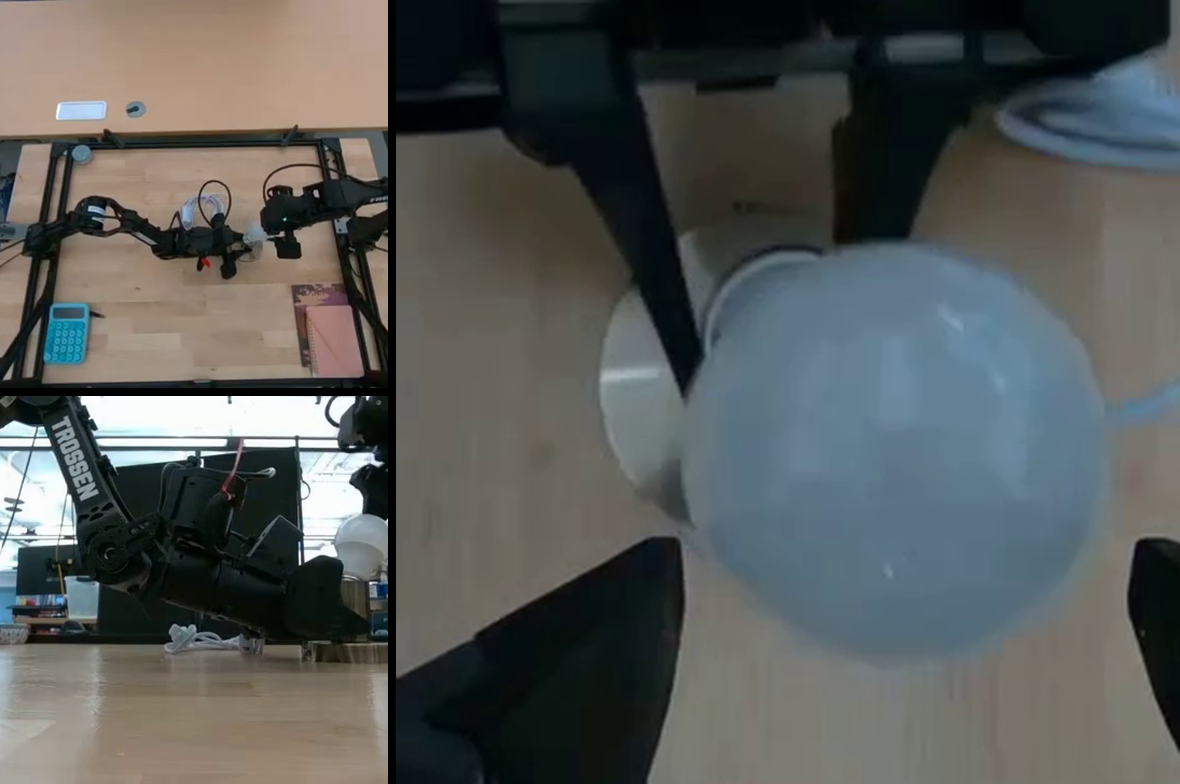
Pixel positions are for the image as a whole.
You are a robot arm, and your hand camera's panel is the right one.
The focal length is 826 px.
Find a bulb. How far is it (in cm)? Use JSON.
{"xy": [896, 455], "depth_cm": 10.5}
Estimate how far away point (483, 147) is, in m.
0.24
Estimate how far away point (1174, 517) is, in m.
0.26
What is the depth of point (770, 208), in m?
0.25
